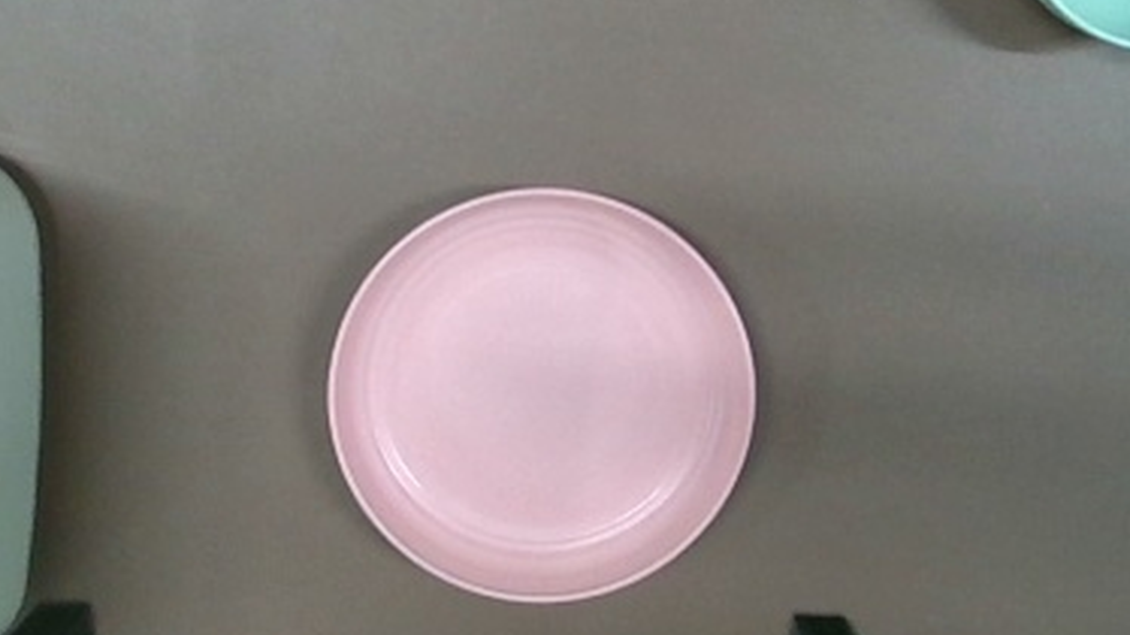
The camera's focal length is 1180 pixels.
What's the depth of the pink plate located at (542, 394) in this frame? I need it in inches. Answer in JSON. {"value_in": 22.4}
width of the pink plate located at (542, 394)? I need it in inches. Answer in JSON. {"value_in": 7.9}
